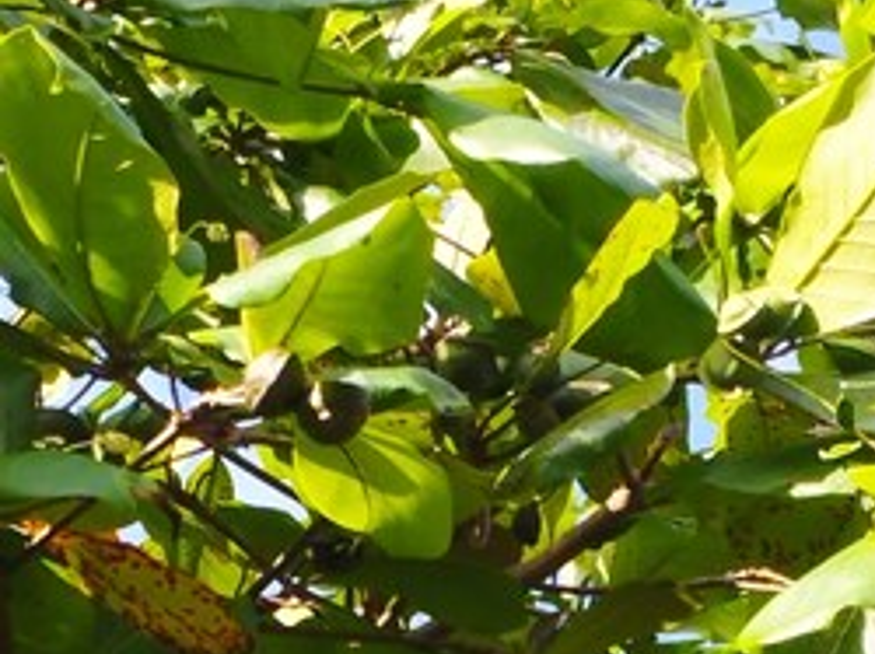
The camera sees the yellowing leaf at (152, 596) at a depth of 3.3 m.
The camera sees pixel (96, 292) at a depth of 3.3 m.
The camera sees pixel (719, 519) at a depth of 3.7 m.
The camera sees pixel (838, 190) at a depth of 3.3 m.
The camera sees pixel (96, 204) at a depth of 3.2 m.
The 3D distance between pixel (838, 190) and the yellowing leaf at (152, 596) comes to 0.5 m.
The direct distance between pixel (96, 292) and pixel (719, 519) works out to 0.6 m.
